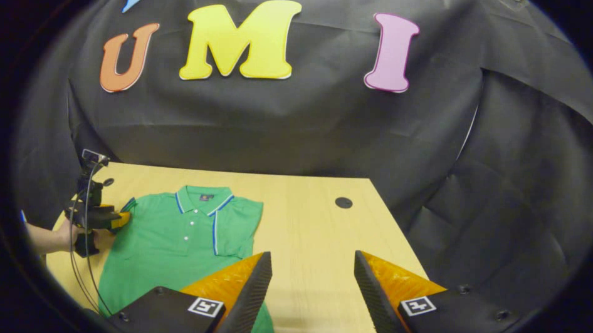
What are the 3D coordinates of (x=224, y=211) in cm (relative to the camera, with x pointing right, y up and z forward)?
(-19.7, -13.8, 51.3)

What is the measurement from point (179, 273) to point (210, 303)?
36.7cm

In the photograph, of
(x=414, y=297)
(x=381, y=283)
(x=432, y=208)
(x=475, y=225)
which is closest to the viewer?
(x=414, y=297)

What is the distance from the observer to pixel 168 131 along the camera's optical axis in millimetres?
593

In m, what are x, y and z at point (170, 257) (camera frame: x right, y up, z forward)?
(-0.288, -0.228, 0.339)

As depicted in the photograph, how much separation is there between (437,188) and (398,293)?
849mm

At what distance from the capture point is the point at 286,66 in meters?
0.51

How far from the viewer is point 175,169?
67.8 centimetres

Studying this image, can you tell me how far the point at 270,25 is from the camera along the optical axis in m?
0.44

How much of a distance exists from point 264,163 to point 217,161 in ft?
0.55

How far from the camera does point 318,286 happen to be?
329mm

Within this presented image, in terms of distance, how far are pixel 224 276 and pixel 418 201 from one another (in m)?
0.90

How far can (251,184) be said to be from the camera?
64.5 cm

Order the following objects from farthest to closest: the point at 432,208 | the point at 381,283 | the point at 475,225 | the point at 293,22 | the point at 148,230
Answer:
the point at 432,208
the point at 475,225
the point at 293,22
the point at 148,230
the point at 381,283

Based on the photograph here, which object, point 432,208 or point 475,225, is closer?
point 475,225

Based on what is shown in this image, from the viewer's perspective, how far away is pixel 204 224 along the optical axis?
0.46 metres

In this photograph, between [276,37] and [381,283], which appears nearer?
[381,283]

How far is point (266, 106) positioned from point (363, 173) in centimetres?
42.9

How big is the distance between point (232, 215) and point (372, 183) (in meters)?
0.50

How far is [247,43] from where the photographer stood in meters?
0.47

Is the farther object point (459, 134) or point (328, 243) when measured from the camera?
point (459, 134)

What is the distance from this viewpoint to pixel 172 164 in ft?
2.19

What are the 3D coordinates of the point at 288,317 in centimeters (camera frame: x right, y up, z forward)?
(-2.2, -30.2, 25.8)
